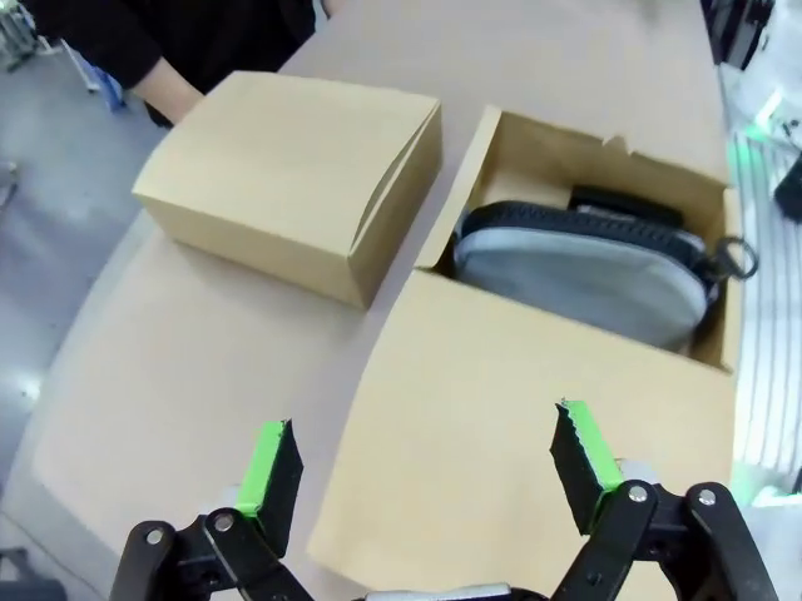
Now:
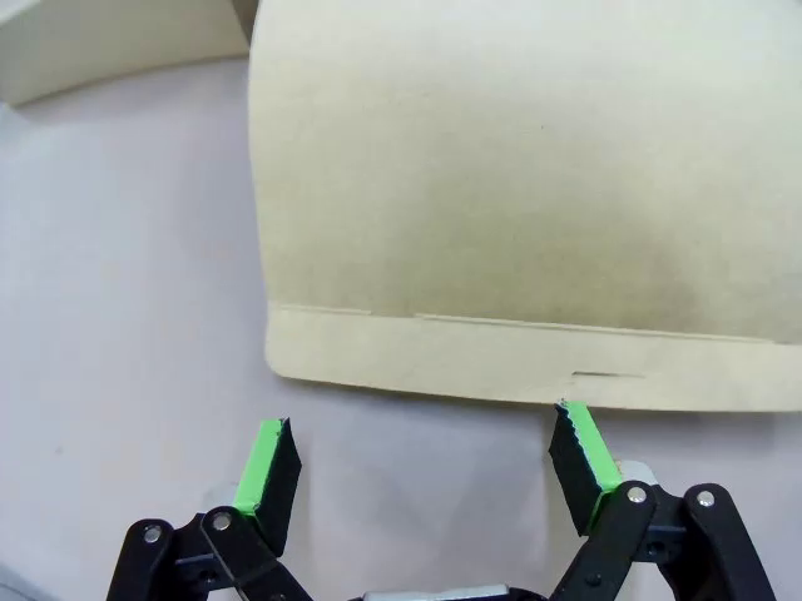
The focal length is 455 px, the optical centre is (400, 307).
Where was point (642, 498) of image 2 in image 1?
on the gripper
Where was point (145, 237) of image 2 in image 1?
[281, 417]
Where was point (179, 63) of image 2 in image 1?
[319, 288]
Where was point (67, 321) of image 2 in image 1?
[220, 445]
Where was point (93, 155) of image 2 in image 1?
[249, 334]
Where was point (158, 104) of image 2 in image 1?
[300, 315]
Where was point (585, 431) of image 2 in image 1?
on the gripper
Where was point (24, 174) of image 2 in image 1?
[191, 315]
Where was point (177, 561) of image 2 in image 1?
on the gripper
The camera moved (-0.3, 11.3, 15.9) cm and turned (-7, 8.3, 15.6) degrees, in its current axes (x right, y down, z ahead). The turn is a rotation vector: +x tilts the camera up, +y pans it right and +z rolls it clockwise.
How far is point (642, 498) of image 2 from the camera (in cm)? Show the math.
Match in image 1: it moves with the camera, so can't triangulate
Depth by eye: about 8.4 cm
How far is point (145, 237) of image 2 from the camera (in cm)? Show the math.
Match in image 1: (281, 417)
Lens distortion: too large to triangulate
Depth by eye: about 19.7 cm
